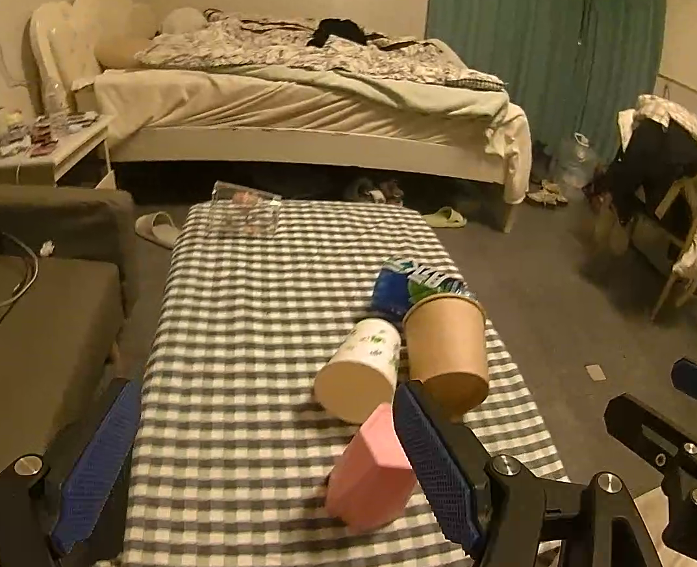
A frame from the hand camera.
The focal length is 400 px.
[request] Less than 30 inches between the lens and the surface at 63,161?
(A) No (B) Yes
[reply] A
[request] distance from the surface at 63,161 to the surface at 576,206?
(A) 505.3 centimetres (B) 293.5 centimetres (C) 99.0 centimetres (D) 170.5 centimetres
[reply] B
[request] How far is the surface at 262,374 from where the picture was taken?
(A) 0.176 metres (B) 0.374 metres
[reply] B
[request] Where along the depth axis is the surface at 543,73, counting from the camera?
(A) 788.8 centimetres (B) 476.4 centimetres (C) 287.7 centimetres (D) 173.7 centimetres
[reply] C
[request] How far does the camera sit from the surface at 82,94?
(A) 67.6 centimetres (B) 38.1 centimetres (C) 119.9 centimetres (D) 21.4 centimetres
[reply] C
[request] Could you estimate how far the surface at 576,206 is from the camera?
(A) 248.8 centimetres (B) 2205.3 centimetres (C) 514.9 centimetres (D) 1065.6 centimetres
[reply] A
